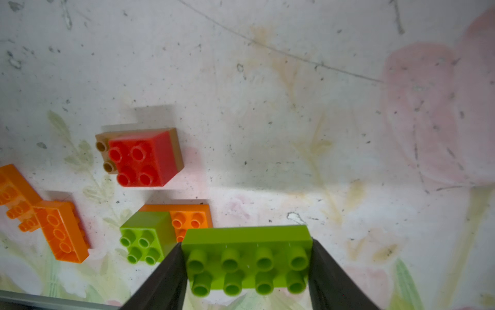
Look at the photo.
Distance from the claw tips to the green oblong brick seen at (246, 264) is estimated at 0.9 cm.
